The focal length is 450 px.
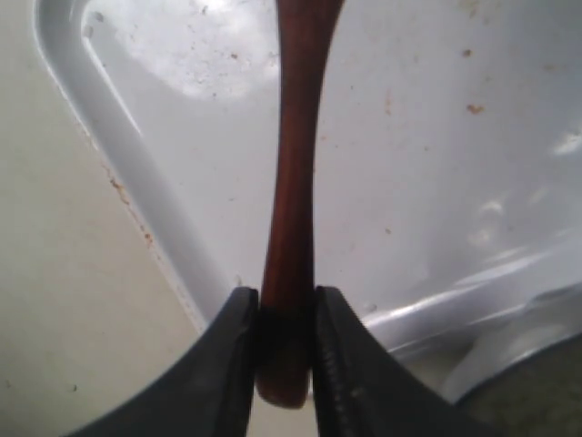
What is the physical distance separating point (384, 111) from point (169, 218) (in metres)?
0.10

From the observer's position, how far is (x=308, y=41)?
3.74 inches

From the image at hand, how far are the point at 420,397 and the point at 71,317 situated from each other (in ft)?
0.69

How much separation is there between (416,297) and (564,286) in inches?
1.73

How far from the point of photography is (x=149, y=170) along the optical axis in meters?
0.19

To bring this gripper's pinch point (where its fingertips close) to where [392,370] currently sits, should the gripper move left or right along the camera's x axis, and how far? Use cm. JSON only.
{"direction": "right", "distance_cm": 1.8}

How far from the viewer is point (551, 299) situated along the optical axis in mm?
137

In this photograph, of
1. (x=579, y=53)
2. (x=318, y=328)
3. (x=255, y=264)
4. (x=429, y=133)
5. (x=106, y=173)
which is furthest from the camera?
(x=106, y=173)

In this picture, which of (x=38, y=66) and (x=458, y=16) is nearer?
(x=458, y=16)

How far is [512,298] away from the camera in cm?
14.2

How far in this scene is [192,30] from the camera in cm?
16.6

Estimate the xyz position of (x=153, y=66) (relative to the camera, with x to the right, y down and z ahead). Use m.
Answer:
(-0.054, -0.052, 0.176)

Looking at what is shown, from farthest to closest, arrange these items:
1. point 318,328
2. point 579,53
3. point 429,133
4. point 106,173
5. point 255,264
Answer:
point 106,173, point 255,264, point 429,133, point 579,53, point 318,328

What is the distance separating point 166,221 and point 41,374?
0.454 ft

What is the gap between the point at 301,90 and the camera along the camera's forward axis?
0.10m

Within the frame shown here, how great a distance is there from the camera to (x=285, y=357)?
107 mm

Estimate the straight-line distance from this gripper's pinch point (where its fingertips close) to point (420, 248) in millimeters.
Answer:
56

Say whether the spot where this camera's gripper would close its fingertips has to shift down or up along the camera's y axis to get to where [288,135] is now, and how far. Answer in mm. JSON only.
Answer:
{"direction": "up", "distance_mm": 47}

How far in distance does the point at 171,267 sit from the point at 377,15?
0.409 feet

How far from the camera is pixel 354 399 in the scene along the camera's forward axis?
69 mm

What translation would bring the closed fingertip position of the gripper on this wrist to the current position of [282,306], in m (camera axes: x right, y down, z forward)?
(-0.001, -0.007, -0.014)

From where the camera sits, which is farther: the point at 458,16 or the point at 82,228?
the point at 82,228

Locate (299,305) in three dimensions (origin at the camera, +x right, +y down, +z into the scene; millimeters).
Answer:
(2, 25, 107)

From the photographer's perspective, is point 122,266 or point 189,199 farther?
point 122,266

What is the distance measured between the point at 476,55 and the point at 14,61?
196mm

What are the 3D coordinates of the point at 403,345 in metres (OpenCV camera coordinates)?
(0.040, 0.052, 0.161)

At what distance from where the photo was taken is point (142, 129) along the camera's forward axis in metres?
0.18
